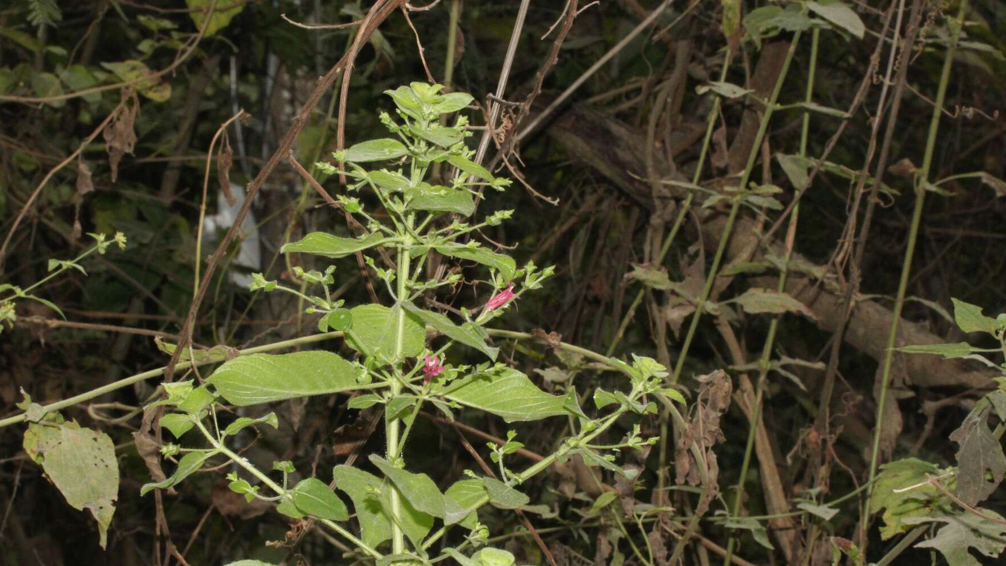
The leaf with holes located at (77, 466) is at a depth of 0.832 m.
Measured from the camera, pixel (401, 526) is 0.654 m away.
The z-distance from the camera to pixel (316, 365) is 0.662 m.
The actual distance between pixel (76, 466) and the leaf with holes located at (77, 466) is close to 0.001 m.
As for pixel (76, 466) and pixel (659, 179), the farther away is pixel (659, 179).
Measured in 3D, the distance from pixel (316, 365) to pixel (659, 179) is 0.566 m.
